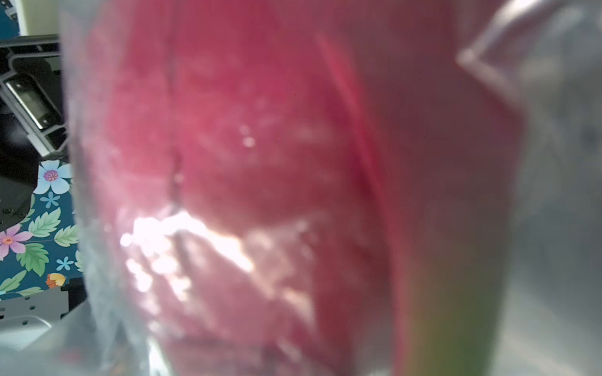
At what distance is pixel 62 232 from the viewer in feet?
2.002

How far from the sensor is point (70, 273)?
0.627 meters

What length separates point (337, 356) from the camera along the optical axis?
8.1 centimetres

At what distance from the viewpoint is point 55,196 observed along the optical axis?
23.30 inches

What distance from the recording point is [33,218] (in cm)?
57.3

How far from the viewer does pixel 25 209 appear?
20.4 centimetres

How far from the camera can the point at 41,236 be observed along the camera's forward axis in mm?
586
